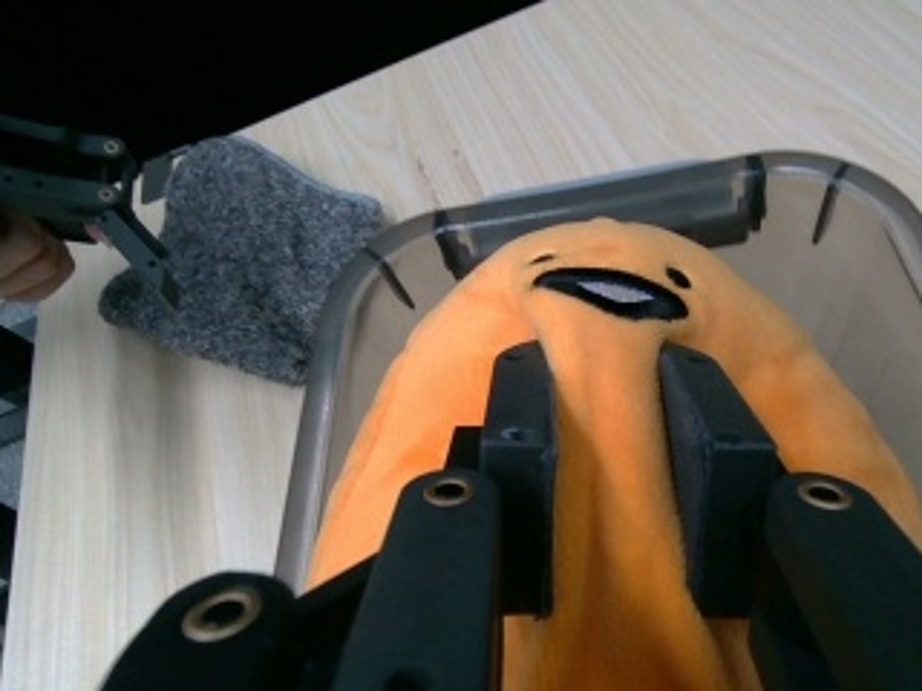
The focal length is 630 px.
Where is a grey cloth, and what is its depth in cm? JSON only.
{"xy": [266, 231], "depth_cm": 34.2}
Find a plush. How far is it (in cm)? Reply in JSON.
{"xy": [620, 637], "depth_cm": 8.2}
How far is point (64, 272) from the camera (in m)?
0.311
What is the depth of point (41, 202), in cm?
25.0
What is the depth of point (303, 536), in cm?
14.5
